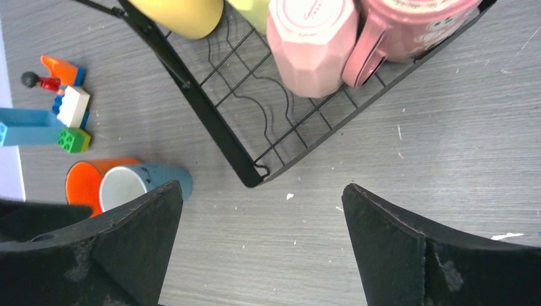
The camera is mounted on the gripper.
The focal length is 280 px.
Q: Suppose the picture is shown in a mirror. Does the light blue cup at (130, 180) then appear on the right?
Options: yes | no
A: yes
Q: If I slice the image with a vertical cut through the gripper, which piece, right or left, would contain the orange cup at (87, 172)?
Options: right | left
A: left
